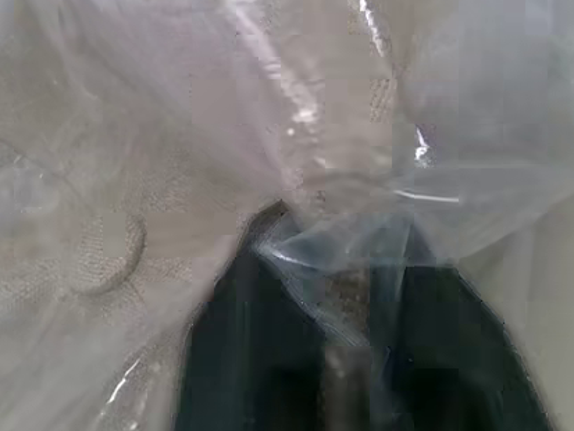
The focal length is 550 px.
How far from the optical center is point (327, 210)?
7.2 cm

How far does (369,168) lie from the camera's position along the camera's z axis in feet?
0.239

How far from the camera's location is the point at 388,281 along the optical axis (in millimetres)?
67

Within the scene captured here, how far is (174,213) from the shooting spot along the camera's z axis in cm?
11.9

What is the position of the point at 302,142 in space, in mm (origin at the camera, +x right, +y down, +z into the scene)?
(2, -10, 76)

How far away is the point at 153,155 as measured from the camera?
0.123 meters

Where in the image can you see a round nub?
(102, 255)

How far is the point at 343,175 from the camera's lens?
73 mm

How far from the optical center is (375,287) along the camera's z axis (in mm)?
68

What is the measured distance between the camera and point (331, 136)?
7.5cm
